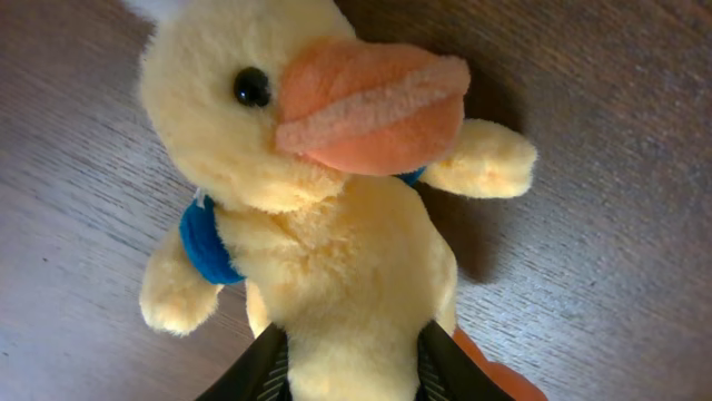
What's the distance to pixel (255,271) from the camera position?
8.2 cm

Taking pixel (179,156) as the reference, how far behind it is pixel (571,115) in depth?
2.7 cm

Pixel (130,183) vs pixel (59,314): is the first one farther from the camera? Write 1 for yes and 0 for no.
0

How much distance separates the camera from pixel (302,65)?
7.1 cm

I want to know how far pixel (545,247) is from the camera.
12.9 cm

